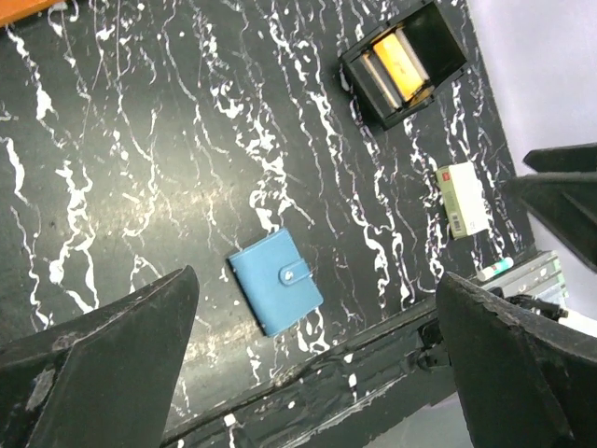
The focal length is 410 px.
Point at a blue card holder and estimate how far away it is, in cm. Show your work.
Location: (270, 268)
Edges: (257, 243), (297, 321)
Size in the image = sqrt((297 - 257)^2 + (321 - 243)^2) = 88 px
Real size ≈ 10.2 cm
Depth = focal length * real size / size in the image = 410 * 10.2 / 88 = 47.5 cm
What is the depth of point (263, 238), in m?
0.467
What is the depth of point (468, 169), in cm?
64.3
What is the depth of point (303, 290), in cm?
48.2
